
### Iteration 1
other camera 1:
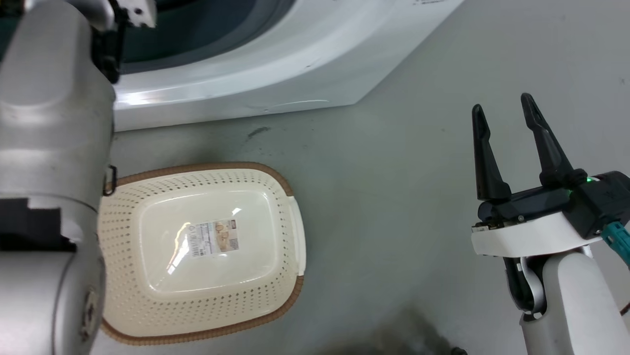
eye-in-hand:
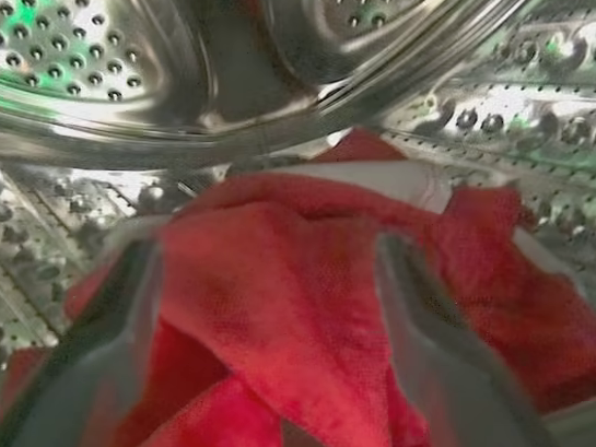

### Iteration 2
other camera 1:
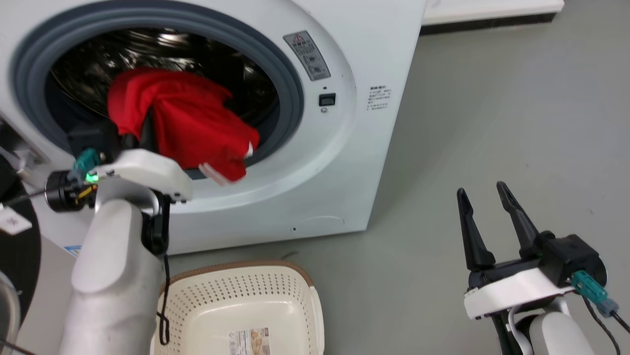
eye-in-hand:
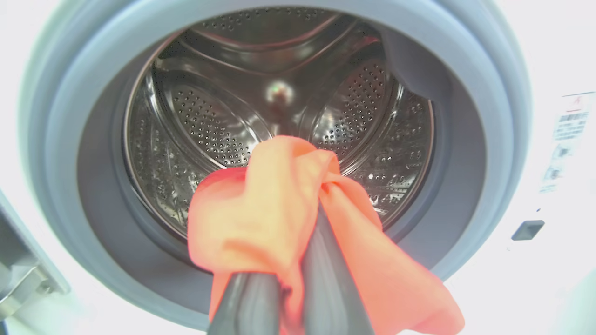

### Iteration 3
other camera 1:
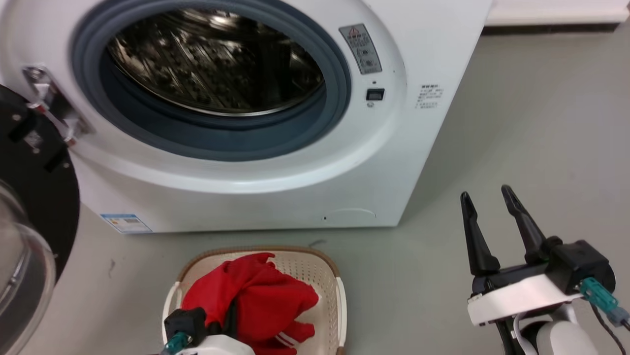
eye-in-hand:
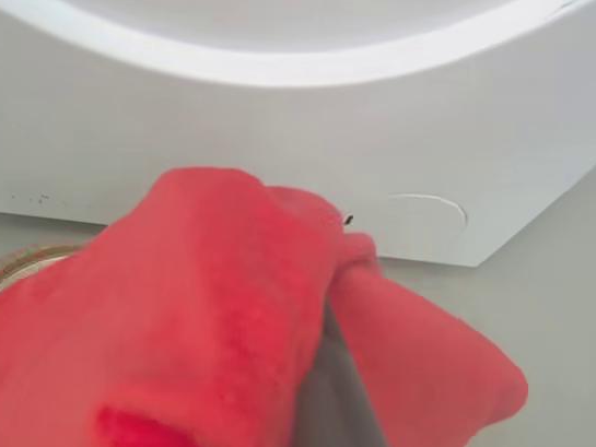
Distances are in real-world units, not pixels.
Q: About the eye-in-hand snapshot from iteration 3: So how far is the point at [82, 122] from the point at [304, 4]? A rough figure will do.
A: 18 cm
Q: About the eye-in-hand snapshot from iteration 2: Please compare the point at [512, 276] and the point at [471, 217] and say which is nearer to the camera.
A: the point at [471, 217]
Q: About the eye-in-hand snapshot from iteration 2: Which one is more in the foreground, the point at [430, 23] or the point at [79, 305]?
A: the point at [430, 23]
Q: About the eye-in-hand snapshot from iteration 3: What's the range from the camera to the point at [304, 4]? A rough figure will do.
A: 32 cm
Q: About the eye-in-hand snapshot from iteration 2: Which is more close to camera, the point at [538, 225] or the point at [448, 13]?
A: the point at [448, 13]
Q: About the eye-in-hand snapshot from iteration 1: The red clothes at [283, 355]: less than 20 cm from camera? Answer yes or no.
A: yes
